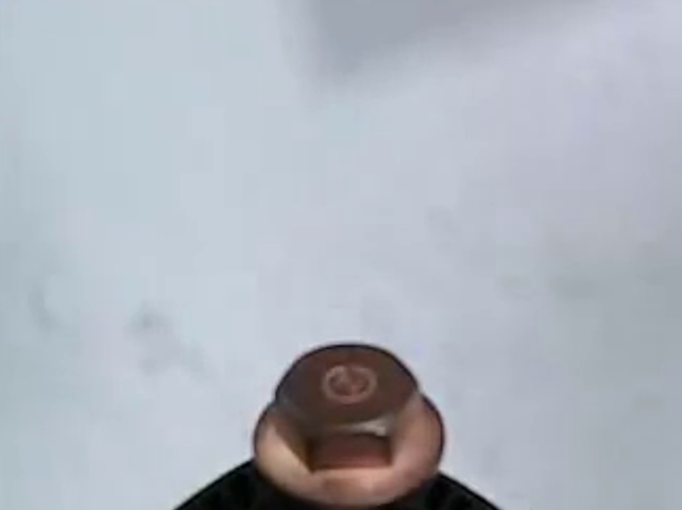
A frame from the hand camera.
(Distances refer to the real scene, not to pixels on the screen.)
A straight line from the point at (214, 83) to the point at (162, 263) would be 5 cm long.
The depth of the point at (162, 263) is 28 cm.
The distance from the camera to the point at (443, 85) is 27 cm.
Seen from the camera, the point at (30, 301) lies at a depth of 29 cm.
The range from the camera to the point at (214, 83) is 28 cm.
The distance between the camera and the point at (625, 142) comes out to 27 cm.
The point at (174, 204) is at a depth of 28 cm.
